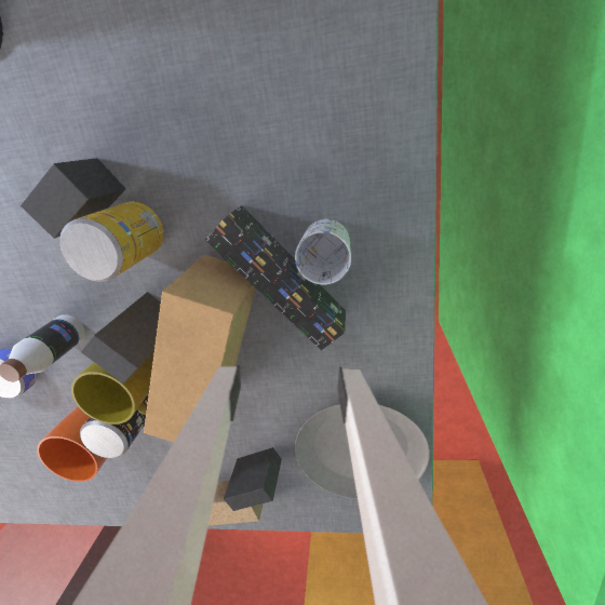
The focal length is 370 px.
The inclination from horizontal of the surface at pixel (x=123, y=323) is 90°.
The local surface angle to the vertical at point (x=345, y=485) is 66°.
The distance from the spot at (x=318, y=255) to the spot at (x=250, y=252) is 4.0 inches.
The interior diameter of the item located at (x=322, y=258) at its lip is 2.4 inches.
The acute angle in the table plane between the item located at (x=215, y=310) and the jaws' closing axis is 75°.
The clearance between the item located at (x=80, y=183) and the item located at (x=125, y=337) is 4.6 inches.
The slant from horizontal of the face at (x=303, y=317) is 0°.
